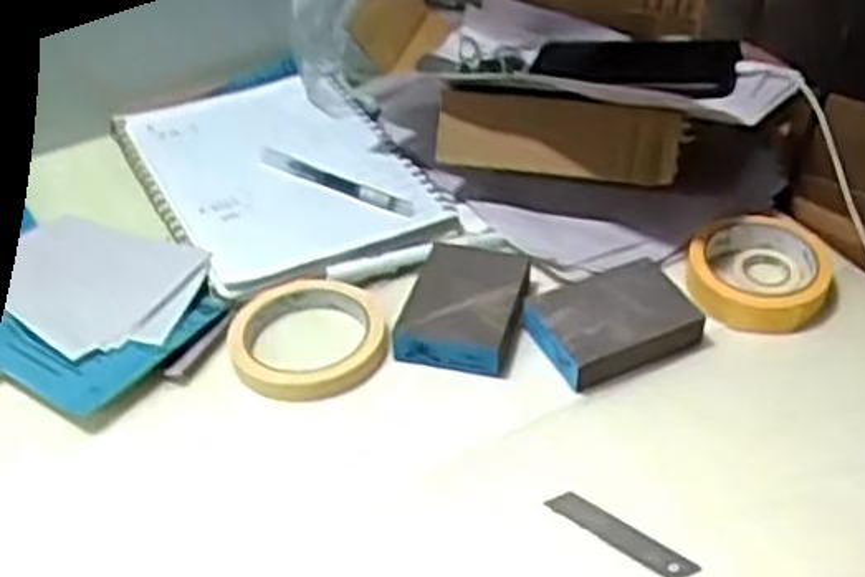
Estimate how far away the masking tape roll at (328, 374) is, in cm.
66.6
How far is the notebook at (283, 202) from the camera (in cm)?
78.8
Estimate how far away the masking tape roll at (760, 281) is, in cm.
69.9
